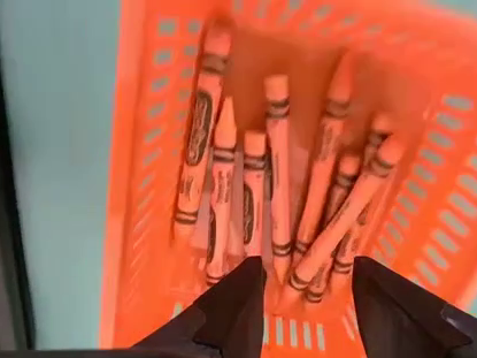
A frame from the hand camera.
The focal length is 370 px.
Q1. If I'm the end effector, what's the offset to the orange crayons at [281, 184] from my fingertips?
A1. left 0.8 cm, then up 1.5 cm, then forward 4.5 cm

